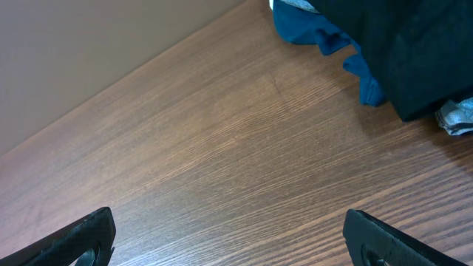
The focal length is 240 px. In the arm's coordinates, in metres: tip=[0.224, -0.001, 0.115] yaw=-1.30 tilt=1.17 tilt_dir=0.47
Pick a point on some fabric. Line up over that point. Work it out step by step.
Fabric: at (454, 115)
Going straight down, the gripper lands: below the image
Error right in the image: about 0.136 m
Error up in the image: about 0.092 m
Image right, in the arm's axes = (cos(yaw), sin(yaw)) = (cos(-1.30), sin(-1.30)) = (0.267, -0.964)
Image up, in the arm's axes = (-sin(yaw), cos(yaw)) = (0.964, 0.267)
Move = error right * image right + error up * image up = 0.136 * (0.267, -0.964) + 0.092 * (0.964, 0.267) = (0.125, -0.107) m
Goal = tip + move = (0.224, -0.001) + (0.125, -0.107) = (0.349, -0.108) m
Length of the move = sqrt(0.125^2 + (-0.107)^2) = 0.165 m
Lined up before the move (within 0.02 m)? 0.165 >= 0.02, so no
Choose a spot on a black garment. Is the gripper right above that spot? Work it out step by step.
Black garment: at (411, 33)
Going straight down, the gripper lands: below the image
Error right in the image: about 0.128 m
Error up in the image: about 0.151 m
Image right, in the arm's axes = (cos(yaw), sin(yaw)) = (cos(-1.30), sin(-1.30)) = (0.267, -0.964)
Image up, in the arm's axes = (-sin(yaw), cos(yaw)) = (0.964, 0.267)
Move = error right * image right + error up * image up = 0.128 * (0.267, -0.964) + 0.151 * (0.964, 0.267) = (0.180, -0.083) m
Goal = tip + move = (0.224, -0.001) + (0.180, -0.083) = (0.404, -0.084) m
Length of the move = sqrt(0.180^2 + (-0.083)^2) = 0.198 m
Lined up (within 0.02 m)? 0.198 >= 0.02, so no
